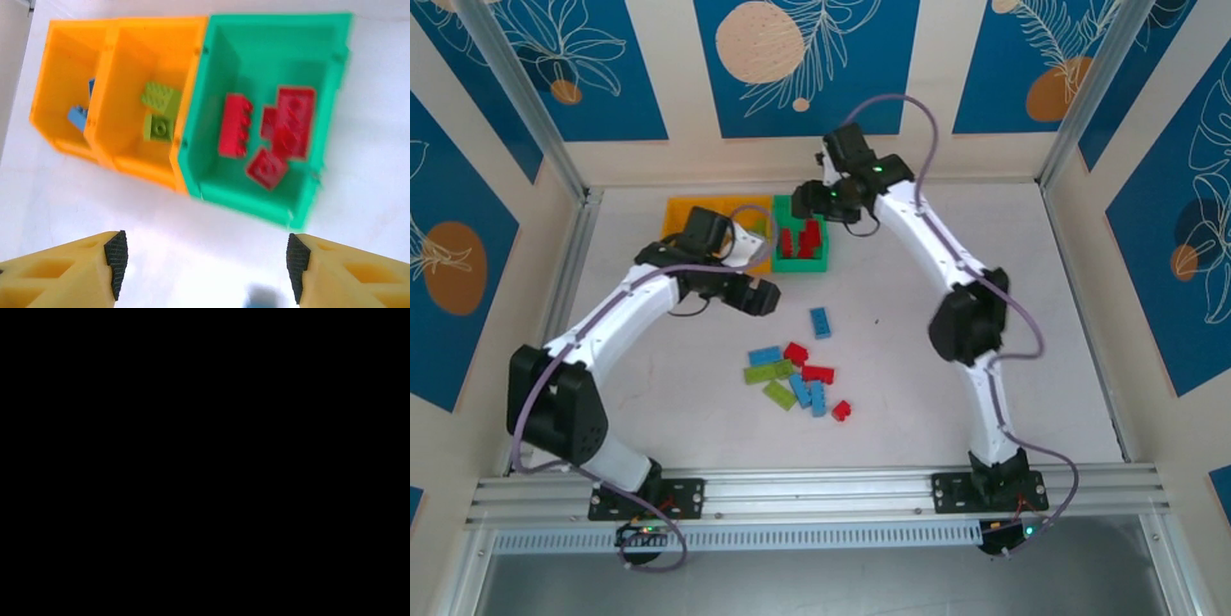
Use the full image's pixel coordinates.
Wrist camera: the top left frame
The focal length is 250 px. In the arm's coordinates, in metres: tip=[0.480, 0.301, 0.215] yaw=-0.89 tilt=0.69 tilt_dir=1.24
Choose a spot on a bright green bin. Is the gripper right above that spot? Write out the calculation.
Bright green bin: at (275, 22)
Going straight down, the gripper lands at: (271, 206)
Gap right in the image ≈ 0.013 m
Gap up in the image ≈ 0.154 m
Image right, in the arm's axes = (cos(yaw), sin(yaw)) = (cos(-0.89), sin(-0.89)) = (0.629, -0.777)
Image up, in the arm's axes = (-sin(yaw), cos(yaw)) = (0.777, 0.629)
Move = gap right × image right + gap up × image up = 0.013 × (0.629, -0.777) + 0.154 × (0.777, 0.629) = (0.128, 0.087) m
Goal = tip + move = (0.480, 0.301) + (0.128, 0.087) = (0.608, 0.388) m
Distance to move = √(0.128² + 0.087²) = 0.155 m
Lined up (within 0.02 m)? 0.155 ≥ 0.02, so no
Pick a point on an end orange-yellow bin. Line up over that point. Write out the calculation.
End orange-yellow bin: at (71, 26)
Going straight down, the gripper lands at: (271, 206)
Gap right in the image ≈ -0.239 m
Gap up in the image ≈ 0.218 m
Image right, in the arm's axes = (cos(yaw), sin(yaw)) = (cos(-0.89), sin(-0.89)) = (0.629, -0.777)
Image up, in the arm's axes = (-sin(yaw), cos(yaw)) = (0.777, 0.629)
Move = gap right × image right + gap up × image up = -0.239 × (0.629, -0.777) + 0.218 × (0.777, 0.629) = (0.019, 0.323) m
Goal = tip + move = (0.480, 0.301) + (0.019, 0.323) = (0.499, 0.624) m
Distance to move = √(0.019² + 0.323²) = 0.324 m
Already lined up (within 0.02 m)? 0.324 ≥ 0.02, so no
